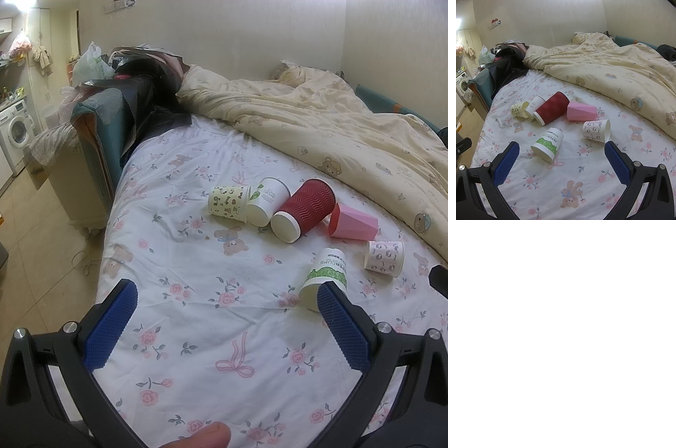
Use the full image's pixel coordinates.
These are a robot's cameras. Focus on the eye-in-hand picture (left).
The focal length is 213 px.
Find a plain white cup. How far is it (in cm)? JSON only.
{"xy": [267, 201], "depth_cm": 37.0}
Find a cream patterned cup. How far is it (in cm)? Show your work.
Location: (229, 203)
Endpoints: (207, 199), (247, 204)
Apparent span = sqrt((247 - 207)^2 + (204 - 199)^2) = 40 px
Real span ≈ 7.1 cm
Depth = focal length * real span / apparent span = 213 * 7.1 / 40 = 37.8 cm
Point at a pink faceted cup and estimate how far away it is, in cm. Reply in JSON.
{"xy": [355, 224], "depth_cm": 35.4}
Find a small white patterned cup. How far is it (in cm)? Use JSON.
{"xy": [384, 258], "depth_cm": 29.2}
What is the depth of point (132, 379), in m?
0.183
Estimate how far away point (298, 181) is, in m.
0.520
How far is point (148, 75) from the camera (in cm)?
80.4
